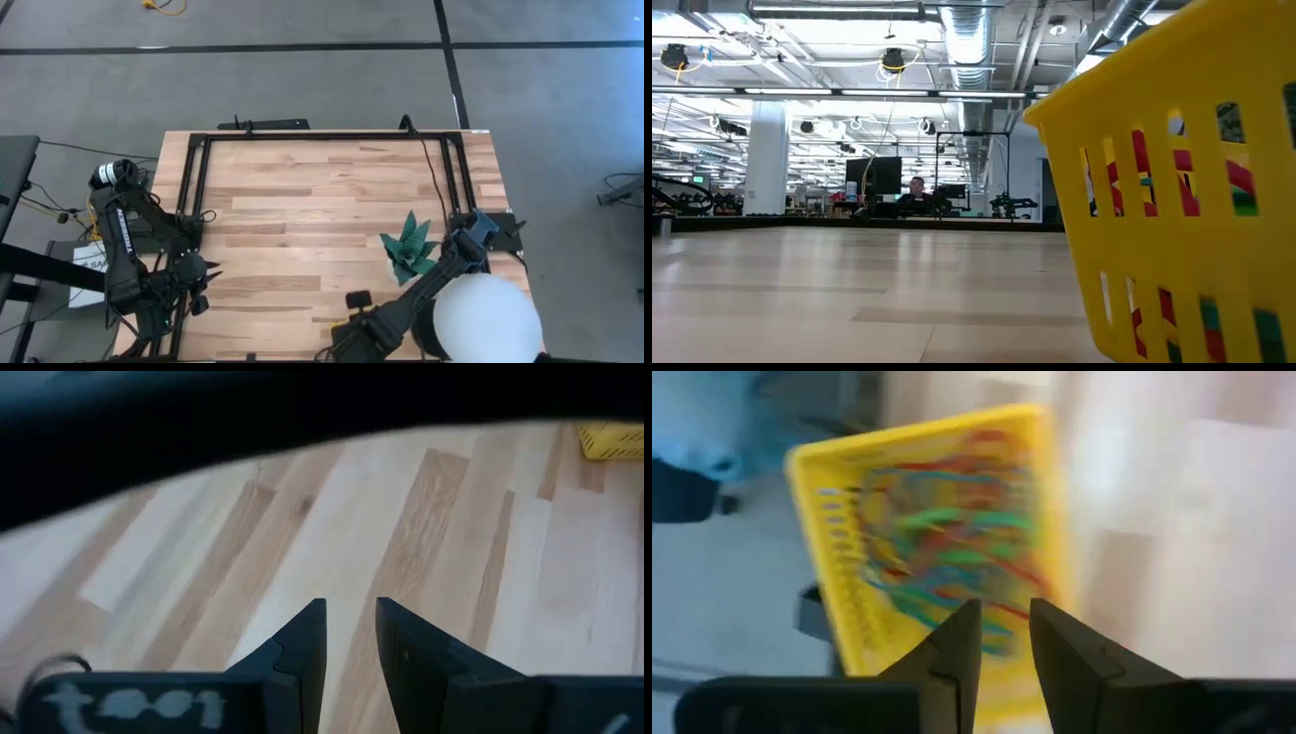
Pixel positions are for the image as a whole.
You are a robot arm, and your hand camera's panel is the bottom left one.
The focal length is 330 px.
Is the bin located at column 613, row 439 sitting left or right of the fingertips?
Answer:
Right
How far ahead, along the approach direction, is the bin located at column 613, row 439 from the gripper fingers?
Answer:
0.235 m
